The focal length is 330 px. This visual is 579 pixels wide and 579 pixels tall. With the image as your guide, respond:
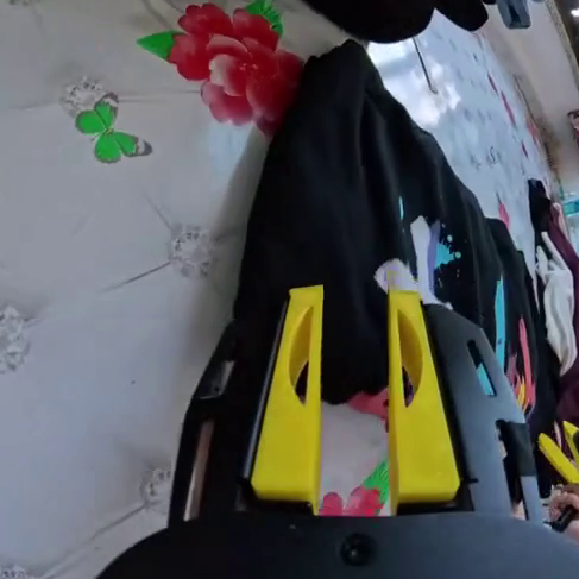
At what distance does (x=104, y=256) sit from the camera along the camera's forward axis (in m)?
0.211

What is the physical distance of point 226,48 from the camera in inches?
11.45

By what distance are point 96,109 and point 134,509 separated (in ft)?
0.915

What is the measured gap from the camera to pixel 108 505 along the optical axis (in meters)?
0.180

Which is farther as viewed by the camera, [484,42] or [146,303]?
[484,42]

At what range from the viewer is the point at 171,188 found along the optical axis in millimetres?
247

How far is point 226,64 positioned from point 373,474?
17.47 inches

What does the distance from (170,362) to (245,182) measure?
160 mm

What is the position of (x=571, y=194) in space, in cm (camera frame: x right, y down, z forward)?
(200.8, -72.2, 179.1)

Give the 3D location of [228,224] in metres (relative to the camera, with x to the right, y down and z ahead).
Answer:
(-0.051, -0.053, 0.272)

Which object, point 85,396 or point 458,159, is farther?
point 458,159

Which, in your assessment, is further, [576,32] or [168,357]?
[576,32]

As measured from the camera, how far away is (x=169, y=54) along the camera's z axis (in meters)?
0.253

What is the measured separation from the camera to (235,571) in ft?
0.148

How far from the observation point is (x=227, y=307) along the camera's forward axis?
26.1 cm

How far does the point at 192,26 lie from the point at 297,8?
7.42 inches

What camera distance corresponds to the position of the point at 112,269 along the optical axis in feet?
0.702
